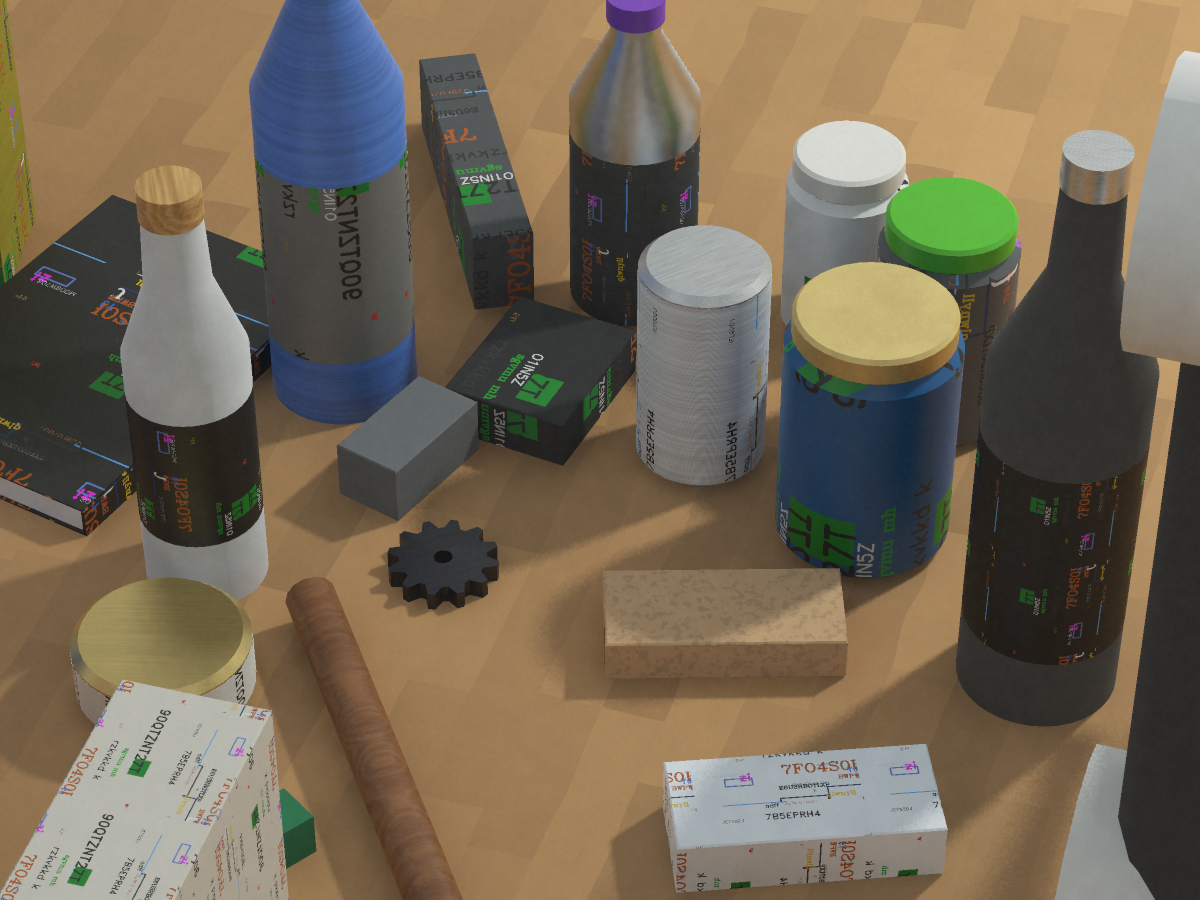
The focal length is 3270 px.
> How distant is the block seen at 408,448 from the bottle seen at 1059,466 in m? Answer in a sentence.
The block seen at 408,448 lies at a distance from the bottle seen at 1059,466 of about 0.36 meters.
> What is the real-world size of the block seen at 408,448 at its longest in m? Answer in a sentence.
The actual length of the block seen at 408,448 is close to 0.08 meters.
> how wide the block seen at 408,448 is in m? Answer in a sentence.
The span of the block seen at 408,448 from edge to edge is 0.05 meters.
> How far is the gear from me, looking through this camera in m? Answer in a sentence.
From where the picture was taken, the gear is about 1.60 meters away.
> Does the bottle seen at 1059,466 measure less than 0.16 meters from side to side? True or false?
True.
